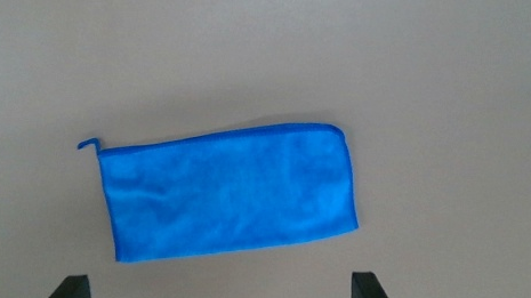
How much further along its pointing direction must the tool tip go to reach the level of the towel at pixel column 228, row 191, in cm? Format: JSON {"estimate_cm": 36}
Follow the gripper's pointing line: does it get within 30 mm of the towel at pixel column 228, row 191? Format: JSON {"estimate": false}
